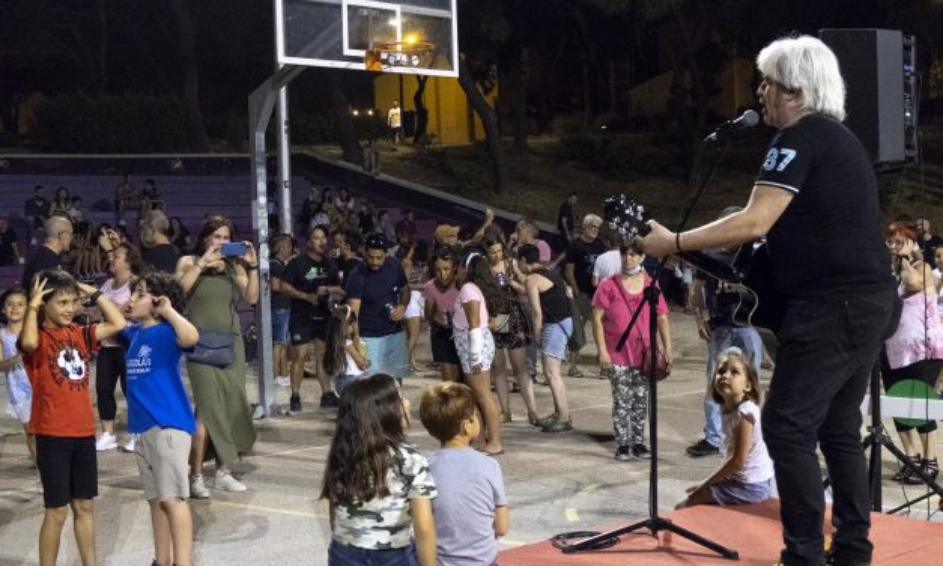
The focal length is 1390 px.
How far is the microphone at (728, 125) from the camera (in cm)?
548.8
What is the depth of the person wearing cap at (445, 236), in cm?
1445.3
